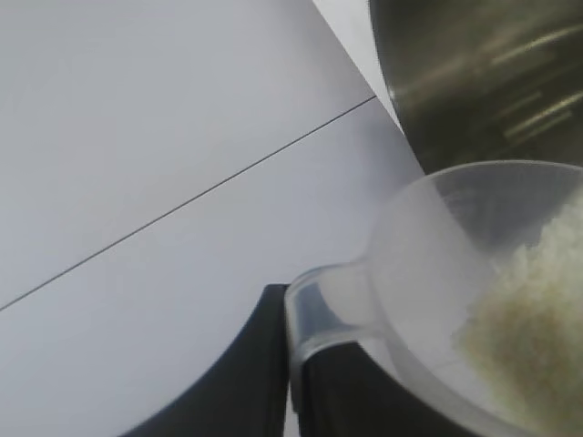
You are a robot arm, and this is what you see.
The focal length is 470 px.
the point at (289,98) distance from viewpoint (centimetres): 53.1
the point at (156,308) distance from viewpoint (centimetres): 46.0
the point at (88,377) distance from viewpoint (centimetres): 44.6
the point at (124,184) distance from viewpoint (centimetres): 49.4
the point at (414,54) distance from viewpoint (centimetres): 20.5
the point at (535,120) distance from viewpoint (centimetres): 20.8
